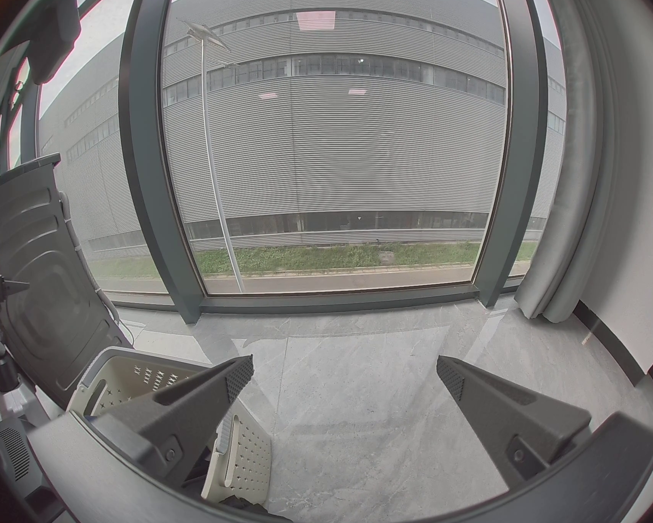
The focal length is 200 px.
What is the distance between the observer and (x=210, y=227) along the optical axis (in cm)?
78.8

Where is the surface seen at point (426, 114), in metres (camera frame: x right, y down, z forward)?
(0.360, -0.541, 0.572)

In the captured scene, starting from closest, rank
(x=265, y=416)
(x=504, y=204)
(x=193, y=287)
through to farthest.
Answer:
(x=265, y=416)
(x=504, y=204)
(x=193, y=287)

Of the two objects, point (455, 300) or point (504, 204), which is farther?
point (455, 300)

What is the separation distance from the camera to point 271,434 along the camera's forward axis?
45.6cm

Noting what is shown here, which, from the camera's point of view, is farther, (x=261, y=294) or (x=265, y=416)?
(x=261, y=294)

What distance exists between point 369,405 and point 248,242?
2.498 ft

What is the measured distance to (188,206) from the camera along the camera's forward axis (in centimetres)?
73.7

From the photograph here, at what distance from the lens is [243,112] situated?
573mm

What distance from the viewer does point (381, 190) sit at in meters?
0.723

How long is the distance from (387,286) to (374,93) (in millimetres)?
826

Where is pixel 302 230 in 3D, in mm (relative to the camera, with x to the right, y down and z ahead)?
(-98, -124, 803)

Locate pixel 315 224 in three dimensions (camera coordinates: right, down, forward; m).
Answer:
(-0.047, -0.150, 0.790)

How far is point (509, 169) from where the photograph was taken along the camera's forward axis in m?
0.594

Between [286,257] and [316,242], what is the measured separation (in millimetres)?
150

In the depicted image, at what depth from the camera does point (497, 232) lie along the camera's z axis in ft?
2.393

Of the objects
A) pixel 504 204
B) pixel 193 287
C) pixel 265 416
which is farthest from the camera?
pixel 193 287

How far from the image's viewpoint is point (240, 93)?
536 millimetres

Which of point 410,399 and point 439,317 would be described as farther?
point 439,317

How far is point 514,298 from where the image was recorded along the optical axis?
0.775 m

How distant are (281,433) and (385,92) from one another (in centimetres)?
114.0

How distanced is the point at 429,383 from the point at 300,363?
45.8 centimetres

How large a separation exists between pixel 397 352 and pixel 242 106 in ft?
3.490
